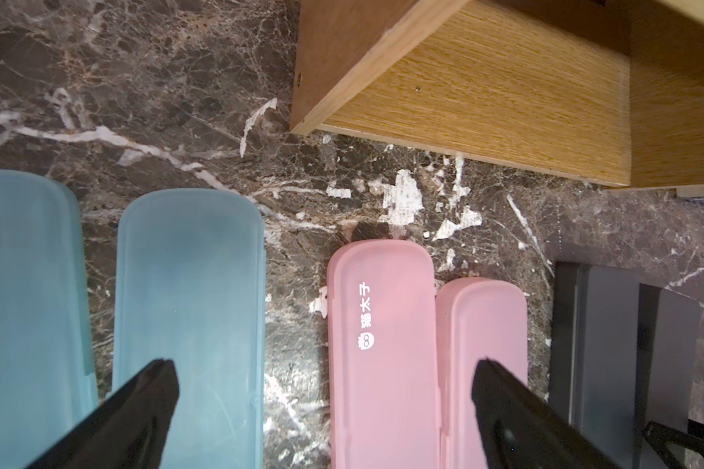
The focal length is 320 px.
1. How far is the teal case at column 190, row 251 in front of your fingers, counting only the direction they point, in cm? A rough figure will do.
8 cm
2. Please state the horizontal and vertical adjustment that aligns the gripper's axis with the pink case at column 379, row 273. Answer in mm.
Right by 36 mm, then down by 46 mm
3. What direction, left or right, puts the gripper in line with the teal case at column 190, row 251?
Left
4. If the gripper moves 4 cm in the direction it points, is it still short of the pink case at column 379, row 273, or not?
Yes
